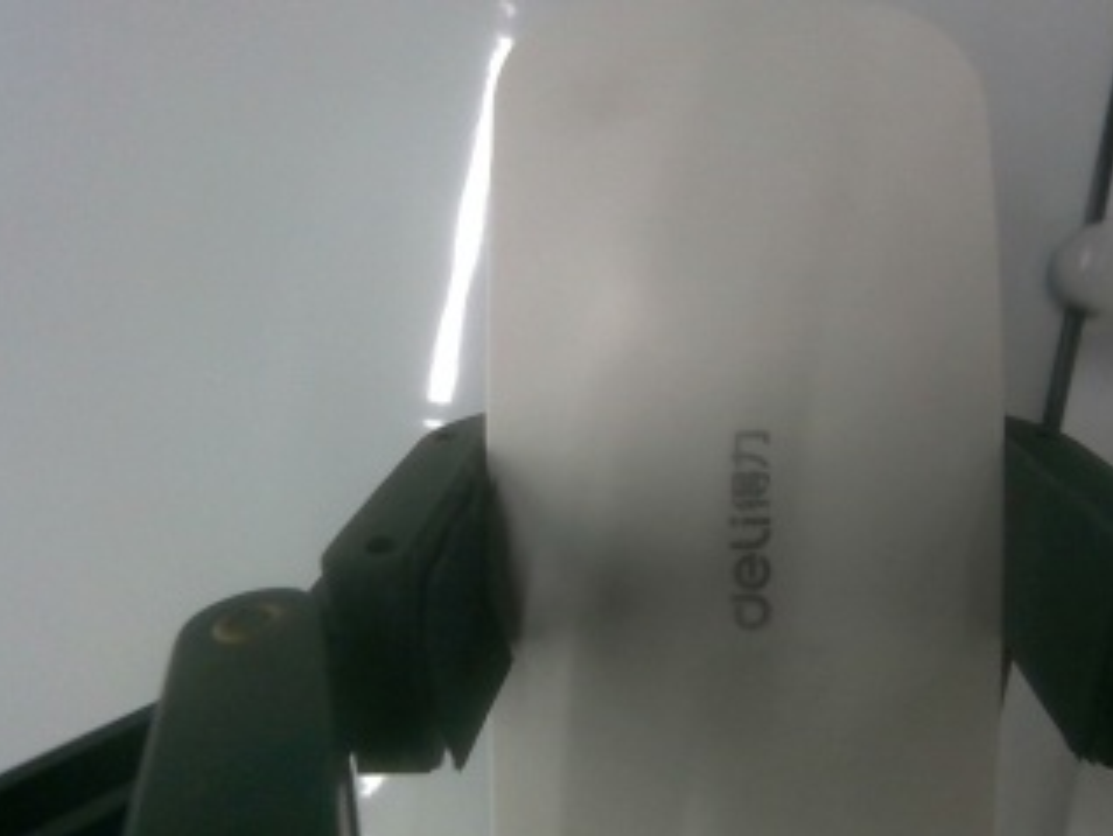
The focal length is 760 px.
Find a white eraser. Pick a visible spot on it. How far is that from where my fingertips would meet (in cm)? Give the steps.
Where the fingertips would meet: at (730, 470), depth ≈ 11.4 cm
White eraser: at (747, 435), depth ≈ 8.5 cm
Ahead = object depth − fingertip depth = 8.5 − 11.4 = -2.9 cm
Right of the fingertips ≈ 0.0 cm
Down from the fingertips ≈ -0.6 cm
Straight-line distance = √(ahead² + right² + down²) = √((-2.9)² + 0.0² + (-0.6)²) = 3.0 cm
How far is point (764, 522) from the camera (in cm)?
8.5
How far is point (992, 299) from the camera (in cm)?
8.8
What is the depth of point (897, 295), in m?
0.087
